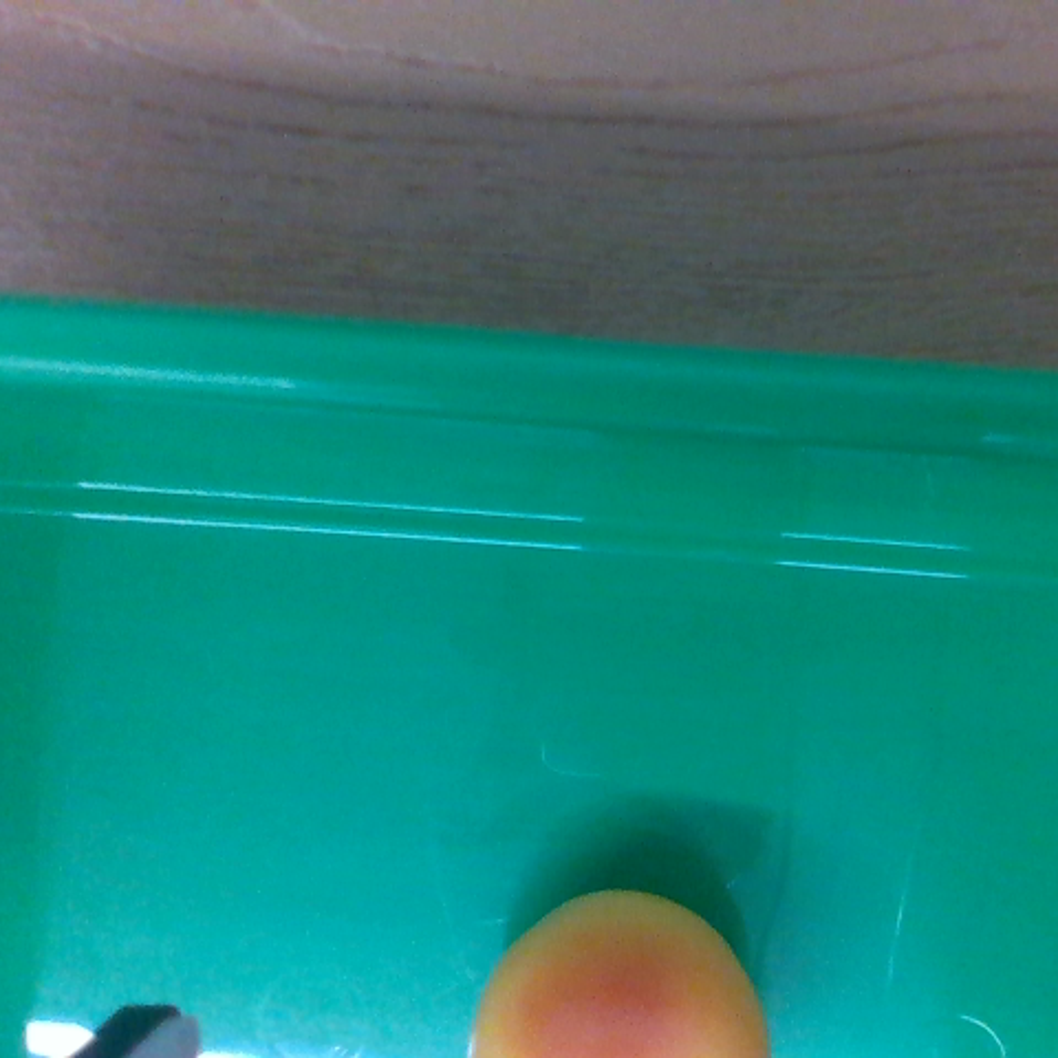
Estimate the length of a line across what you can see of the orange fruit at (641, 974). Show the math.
Physical size ~ 5.3 cm
Endpoints: (492, 974), (748, 974)
Size in the image = 748 - 492 = 256 px
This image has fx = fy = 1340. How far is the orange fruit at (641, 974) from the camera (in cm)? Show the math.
Depth = focal length * physical size / size in the image = 1340 * 5.3 / 256 = 27.7 cm
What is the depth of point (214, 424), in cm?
30.5
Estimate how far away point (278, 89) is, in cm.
31.0
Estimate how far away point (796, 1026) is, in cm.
31.3
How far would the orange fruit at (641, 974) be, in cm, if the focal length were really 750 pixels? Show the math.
Depth = focal length * physical size / size in the image = 750 * 5.3 / 256 = 15.5 cm
